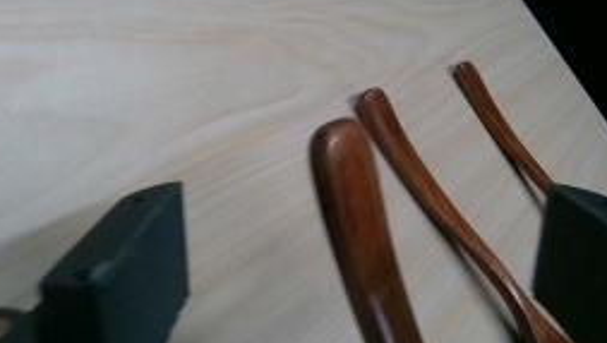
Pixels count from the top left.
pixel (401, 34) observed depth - 26.6 centimetres.
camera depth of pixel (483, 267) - 19.9 centimetres.
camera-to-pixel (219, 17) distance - 18.4 centimetres.
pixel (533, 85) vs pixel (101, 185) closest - Pixel (101, 185).
